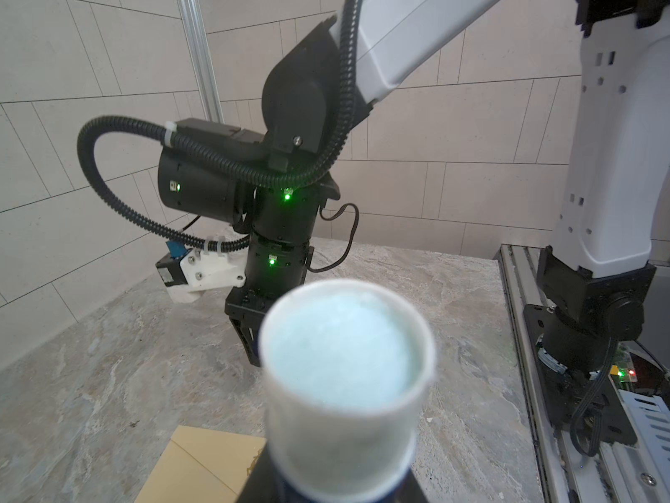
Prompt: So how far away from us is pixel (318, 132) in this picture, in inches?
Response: Depth: 7.5 in.

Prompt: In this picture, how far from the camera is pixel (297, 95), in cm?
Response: The depth is 18.2 cm.

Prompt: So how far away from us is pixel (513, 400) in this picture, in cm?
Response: Close to 33.7 cm.

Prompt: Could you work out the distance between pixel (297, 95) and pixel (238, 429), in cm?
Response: Straight line: 32.9 cm.

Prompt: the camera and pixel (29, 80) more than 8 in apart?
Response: Yes.

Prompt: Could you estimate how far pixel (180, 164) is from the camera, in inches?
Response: 8.3 in, roughly.

